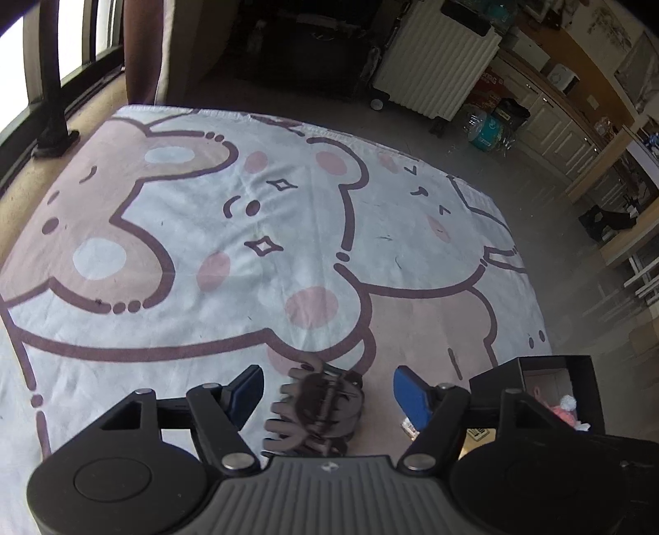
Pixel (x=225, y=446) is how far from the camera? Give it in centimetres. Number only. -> 6.6
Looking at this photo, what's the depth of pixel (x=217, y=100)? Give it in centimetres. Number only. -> 70.5
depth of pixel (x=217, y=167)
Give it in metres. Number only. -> 0.332
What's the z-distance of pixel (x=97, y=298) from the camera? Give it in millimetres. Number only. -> 215
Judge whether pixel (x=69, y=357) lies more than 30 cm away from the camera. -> No.
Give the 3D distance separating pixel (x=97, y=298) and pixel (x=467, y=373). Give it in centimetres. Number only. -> 37.2
